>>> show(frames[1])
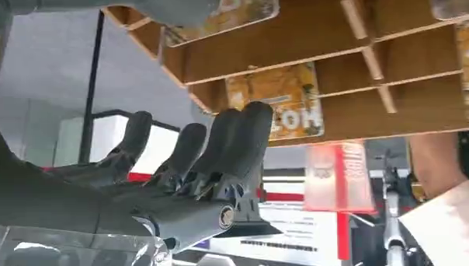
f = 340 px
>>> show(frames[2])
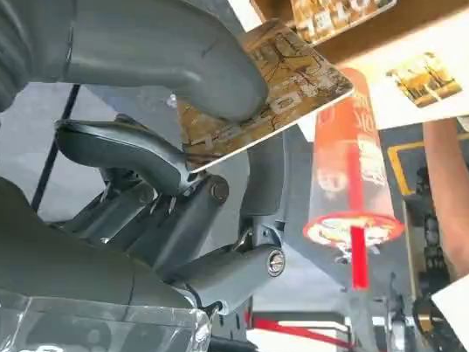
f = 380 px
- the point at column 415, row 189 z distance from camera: 223.4 cm
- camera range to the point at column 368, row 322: 275.2 cm
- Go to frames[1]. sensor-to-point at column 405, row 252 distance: 177.9 cm
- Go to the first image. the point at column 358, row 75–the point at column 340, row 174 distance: 26.0 cm
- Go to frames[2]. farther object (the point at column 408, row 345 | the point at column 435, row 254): The point at column 435, row 254
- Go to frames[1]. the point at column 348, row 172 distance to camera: 40.5 cm
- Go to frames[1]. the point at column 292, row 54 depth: 15.7 cm
